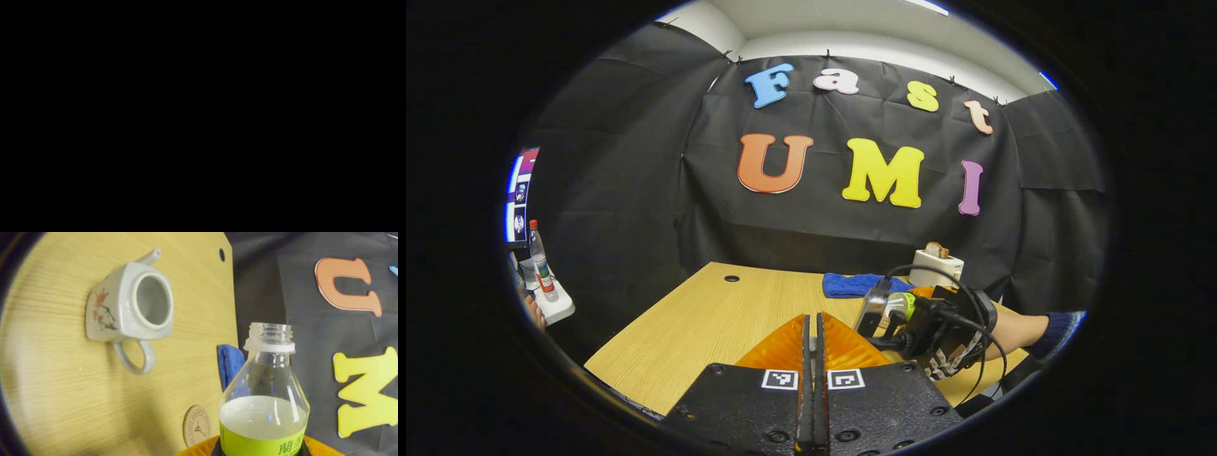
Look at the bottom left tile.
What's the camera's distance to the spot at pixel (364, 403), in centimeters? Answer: Estimated at 37.2 centimeters.
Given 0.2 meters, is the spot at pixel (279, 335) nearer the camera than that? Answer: yes
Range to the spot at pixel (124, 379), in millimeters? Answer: About 188 millimeters from the camera.
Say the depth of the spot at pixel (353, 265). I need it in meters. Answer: I'd estimate 0.500 meters.
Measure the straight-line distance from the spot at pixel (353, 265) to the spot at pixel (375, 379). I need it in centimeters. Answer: The distance is about 58.2 centimeters.
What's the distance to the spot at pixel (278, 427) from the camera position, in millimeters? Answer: Close to 77 millimeters.
